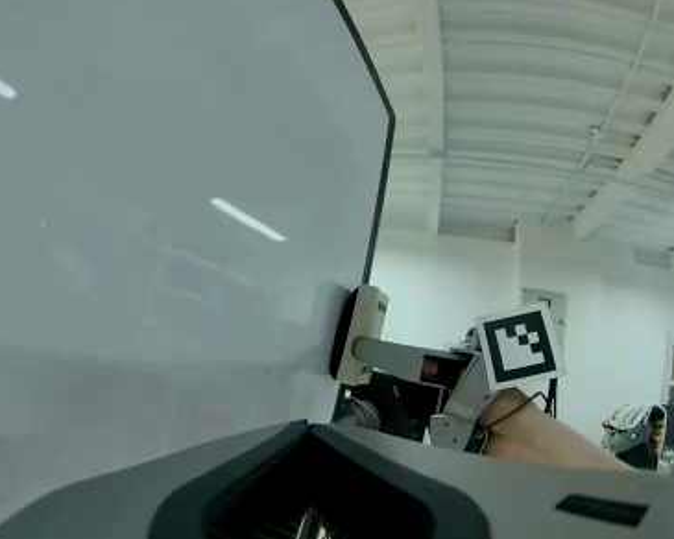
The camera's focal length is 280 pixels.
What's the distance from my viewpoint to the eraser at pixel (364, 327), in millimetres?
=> 313 millimetres.
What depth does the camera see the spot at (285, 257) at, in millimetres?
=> 239 millimetres.
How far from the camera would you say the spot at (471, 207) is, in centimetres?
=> 299.6 centimetres.
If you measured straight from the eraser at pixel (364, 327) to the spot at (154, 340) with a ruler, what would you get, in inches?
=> 8.8 inches.
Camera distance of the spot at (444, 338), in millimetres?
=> 2905 millimetres.
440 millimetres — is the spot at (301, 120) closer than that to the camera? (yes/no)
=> Yes.
